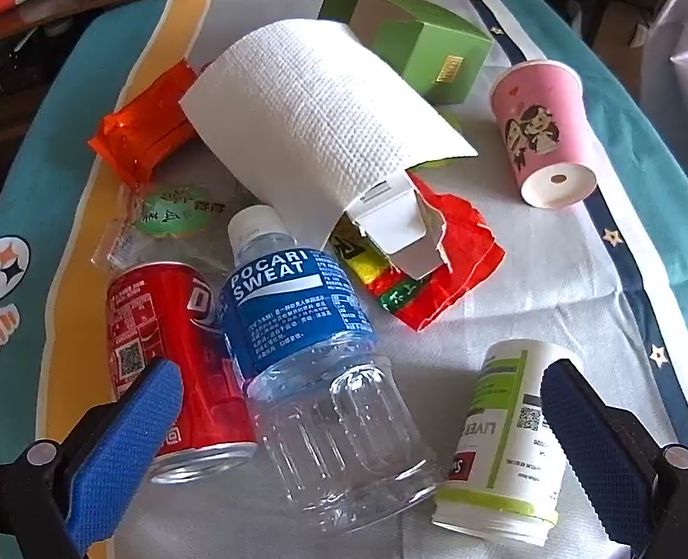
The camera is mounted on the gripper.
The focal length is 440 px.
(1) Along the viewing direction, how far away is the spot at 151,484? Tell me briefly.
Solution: Depth: 7.4 inches.
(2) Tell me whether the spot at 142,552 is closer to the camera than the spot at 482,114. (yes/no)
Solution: Yes
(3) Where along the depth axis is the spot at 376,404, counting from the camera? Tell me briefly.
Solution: 6.3 inches or so.
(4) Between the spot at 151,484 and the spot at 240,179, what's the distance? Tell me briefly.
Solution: 6.6 inches
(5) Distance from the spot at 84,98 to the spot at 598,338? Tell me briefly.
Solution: roughly 18.1 inches
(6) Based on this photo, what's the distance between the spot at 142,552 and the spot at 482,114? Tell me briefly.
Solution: Around 14.6 inches.
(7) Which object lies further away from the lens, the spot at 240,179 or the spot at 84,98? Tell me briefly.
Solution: The more distant is the spot at 84,98.
